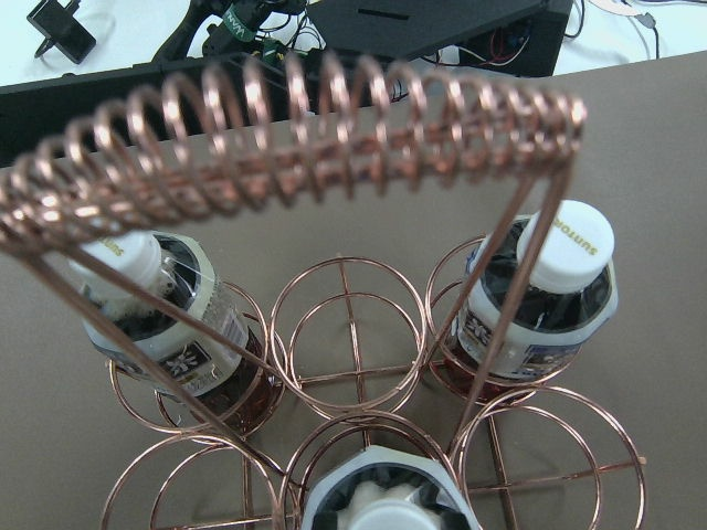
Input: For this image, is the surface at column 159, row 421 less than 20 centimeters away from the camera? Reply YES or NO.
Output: NO
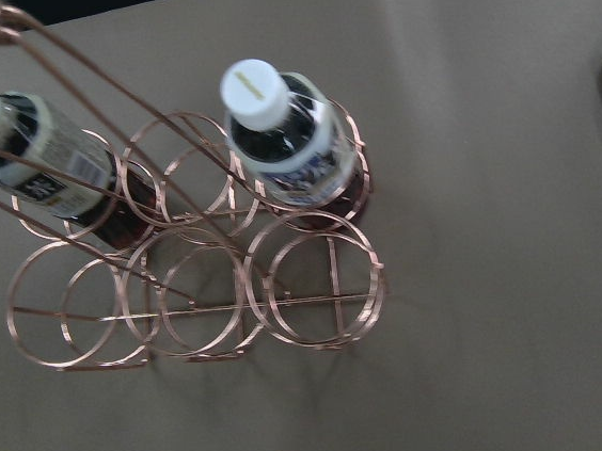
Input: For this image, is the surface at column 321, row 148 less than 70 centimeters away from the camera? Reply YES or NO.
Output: YES
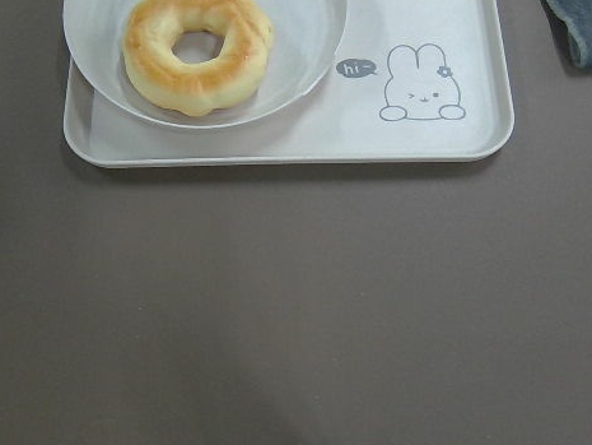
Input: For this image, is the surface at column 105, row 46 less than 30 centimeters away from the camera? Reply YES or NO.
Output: NO
